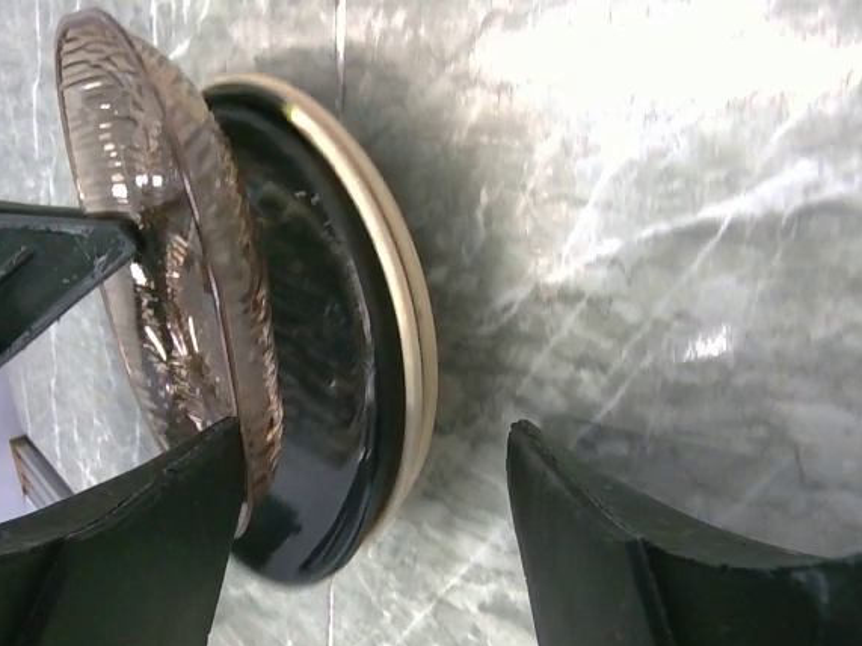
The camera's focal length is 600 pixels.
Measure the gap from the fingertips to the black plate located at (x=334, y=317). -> Distance is 3.1 cm.
